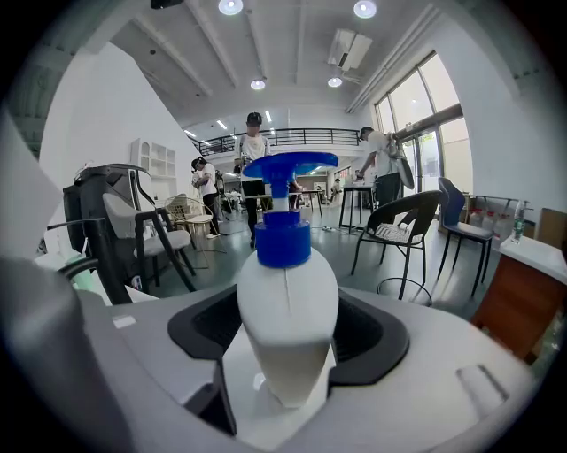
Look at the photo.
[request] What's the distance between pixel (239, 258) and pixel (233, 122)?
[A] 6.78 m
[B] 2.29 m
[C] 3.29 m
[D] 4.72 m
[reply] A
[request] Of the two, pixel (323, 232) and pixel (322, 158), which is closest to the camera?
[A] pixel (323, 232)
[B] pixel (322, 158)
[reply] B
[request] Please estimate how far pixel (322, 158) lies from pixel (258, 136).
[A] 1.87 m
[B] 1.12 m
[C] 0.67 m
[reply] A
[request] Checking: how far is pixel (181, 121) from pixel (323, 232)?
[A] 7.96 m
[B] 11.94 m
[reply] A
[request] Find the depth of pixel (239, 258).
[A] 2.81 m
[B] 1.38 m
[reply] B
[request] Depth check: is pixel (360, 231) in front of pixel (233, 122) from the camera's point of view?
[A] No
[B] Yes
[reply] B
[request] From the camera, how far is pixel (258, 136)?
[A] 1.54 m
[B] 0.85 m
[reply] A
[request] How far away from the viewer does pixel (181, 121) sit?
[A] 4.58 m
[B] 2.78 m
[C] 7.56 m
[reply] A
